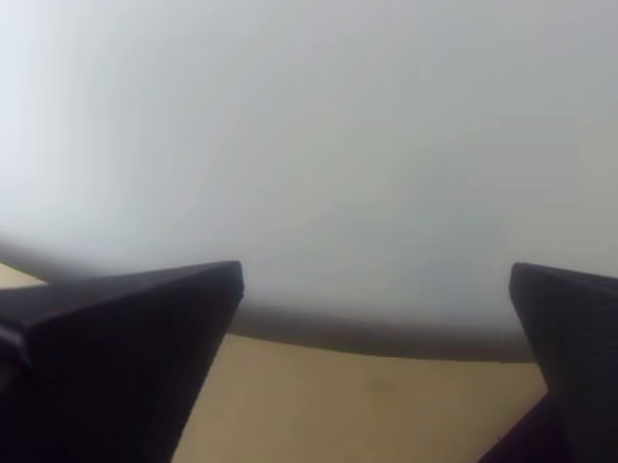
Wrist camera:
The spot at pixel column 204, row 127 lies at roughly 480 millimetres from the camera.
Between the spot at pixel column 306, row 156 and the spot at pixel column 598, row 18, the nearer to the camera turns out to be the spot at pixel column 598, row 18.
The range from the camera to the spot at pixel column 30, row 69 is 501 millimetres.
